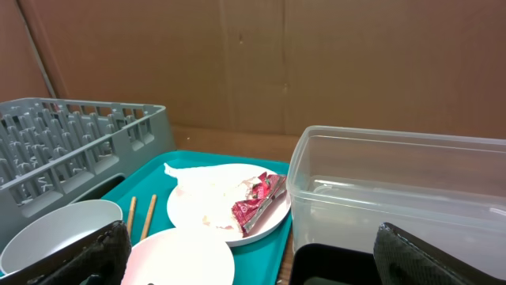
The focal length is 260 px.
(1) Is the white bowl seen at (77, 218) on the gripper's right or left side? Use a full sentence.
Solution: With the gripper as reference, the white bowl seen at (77, 218) sits to the left.
(2) Please say distance from gripper finger tip until the crinkled red wrapper. Use a full sentence.
Solution: From the fingertips, the distance to the crinkled red wrapper comes to 24.7 cm.
(3) By how much should the gripper move forward to bring its tips level with the white bowl seen at (77, 218)? Use a full sentence.
Solution: The along-axis distance from the fingertips to the white bowl seen at (77, 218) works out to 19.7 cm.
